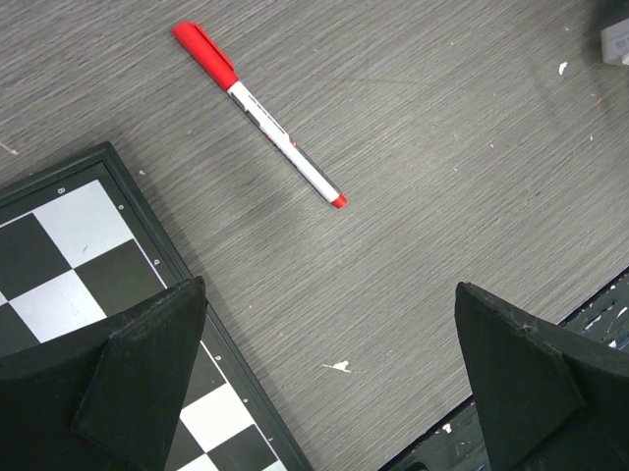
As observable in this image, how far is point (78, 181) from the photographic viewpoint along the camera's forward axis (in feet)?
0.749

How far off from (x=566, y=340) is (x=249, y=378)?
0.221m

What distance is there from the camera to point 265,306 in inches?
11.36

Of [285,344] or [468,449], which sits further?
[468,449]

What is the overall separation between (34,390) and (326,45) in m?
0.250

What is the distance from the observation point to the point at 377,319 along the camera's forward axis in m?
0.312

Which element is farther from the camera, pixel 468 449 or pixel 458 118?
pixel 468 449

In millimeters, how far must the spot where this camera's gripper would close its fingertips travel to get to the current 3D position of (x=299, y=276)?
142

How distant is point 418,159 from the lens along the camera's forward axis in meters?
0.296

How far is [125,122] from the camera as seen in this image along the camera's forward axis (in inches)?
9.71

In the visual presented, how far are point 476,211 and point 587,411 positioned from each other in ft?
0.863

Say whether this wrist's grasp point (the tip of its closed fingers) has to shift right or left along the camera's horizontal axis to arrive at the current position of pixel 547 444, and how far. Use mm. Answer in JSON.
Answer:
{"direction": "right", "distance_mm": 42}

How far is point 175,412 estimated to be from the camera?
0.405 feet

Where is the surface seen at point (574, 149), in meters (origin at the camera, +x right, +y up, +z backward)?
(0.208, 0.069, -0.328)

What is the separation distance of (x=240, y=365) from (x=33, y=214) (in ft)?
0.470

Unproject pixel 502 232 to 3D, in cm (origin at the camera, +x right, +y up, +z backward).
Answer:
(14.8, 0.3, -32.6)

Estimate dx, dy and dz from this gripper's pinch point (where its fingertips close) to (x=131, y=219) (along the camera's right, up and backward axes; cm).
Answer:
(-10.6, 2.8, -8.9)

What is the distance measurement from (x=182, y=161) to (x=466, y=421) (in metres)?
0.304

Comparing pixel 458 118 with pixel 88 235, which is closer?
pixel 88 235

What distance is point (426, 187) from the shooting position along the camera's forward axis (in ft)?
0.990

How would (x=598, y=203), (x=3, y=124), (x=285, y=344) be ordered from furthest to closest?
1. (x=598, y=203)
2. (x=285, y=344)
3. (x=3, y=124)

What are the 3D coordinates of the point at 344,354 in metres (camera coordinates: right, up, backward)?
(0.022, -0.088, -0.311)

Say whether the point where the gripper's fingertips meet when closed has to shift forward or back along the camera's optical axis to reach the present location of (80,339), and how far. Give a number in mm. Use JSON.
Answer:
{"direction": "back", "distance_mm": 56}

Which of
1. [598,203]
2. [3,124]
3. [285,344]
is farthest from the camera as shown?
[598,203]

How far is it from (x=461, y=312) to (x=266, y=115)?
0.563 feet

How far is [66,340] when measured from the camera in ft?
0.302

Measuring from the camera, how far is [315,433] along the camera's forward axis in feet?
1.041
